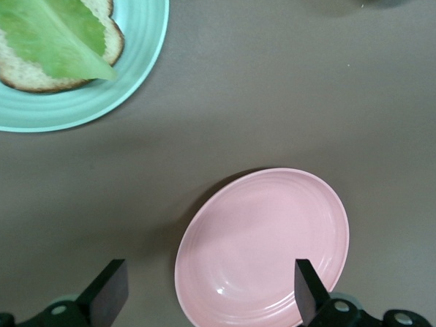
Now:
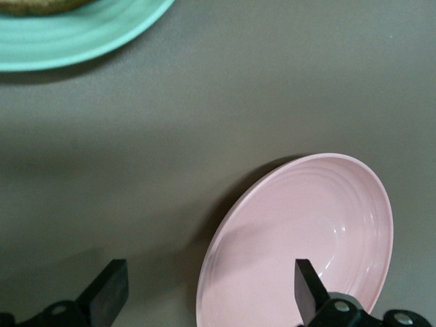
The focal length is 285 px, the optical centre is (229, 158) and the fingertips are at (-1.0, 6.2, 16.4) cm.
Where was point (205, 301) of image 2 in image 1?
[183, 266]
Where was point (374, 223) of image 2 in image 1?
[332, 221]
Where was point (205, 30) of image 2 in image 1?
[179, 83]
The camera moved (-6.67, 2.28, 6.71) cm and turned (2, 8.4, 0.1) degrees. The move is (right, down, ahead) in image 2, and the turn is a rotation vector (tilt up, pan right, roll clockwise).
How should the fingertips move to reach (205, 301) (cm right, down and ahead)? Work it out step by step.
Same point in image 1: (183, 266)
Lens distortion: small
Without the rotation = (183, 266) rotated by (-2, -8.4, -0.1) degrees = (138, 282)
Shift in x = 138 - 205 = -67 px
Pixels from centre = 138 - 229 = -91 px
Depth = (focal length * move right - pixels from centre * move ahead) / shift = (285 * (-6.67) - (-91) * 6.71) / (-67) = (-1900.95 - (-610.61)) / (-67) = -1290.34 / (-67) = 19.3 cm
Right of the camera = (x - centre x) * depth / focal length = (205 - 229) * 19.3 / 285 = -1.6 cm
Down from the camera = (y - centre y) * depth / focal length = (301 - 158) * 19.3 / 285 = 9.7 cm
From the fingertips = (right, down, depth) - fingertips = (-1.6, 9.7, 19.3) - (-1.0, 6.2, 16.4) = (-0.6, 3.5, 2.9) cm
Between the fingers? no
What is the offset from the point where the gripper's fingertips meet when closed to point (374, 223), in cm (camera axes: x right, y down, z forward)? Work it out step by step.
Same point in image 1: (332, 221)
Lens distortion: small
Without the rotation = (332, 221) rotated by (-2, -8.4, -0.1) degrees = (288, 229)
Shift in x = 288 - 374 = -86 px
Pixels from centre = 288 - 229 = 59 px
Depth = (focal length * move right - pixels from centre * move ahead) / shift = (285 * (-6.67) - 59 * 6.71) / (-86) = (-1900.95 - 395.89) / (-86) = -2296.84 / (-86) = 26.7 cm
Right of the camera: about 13.7 cm
Down from the camera: about 6.2 cm
From the fingertips = (right, down, depth) - fingertips = (13.7, 6.2, 26.7) - (-1.0, 6.2, 16.4) = (14.7, 0.0, 10.3) cm
Between the fingers? no
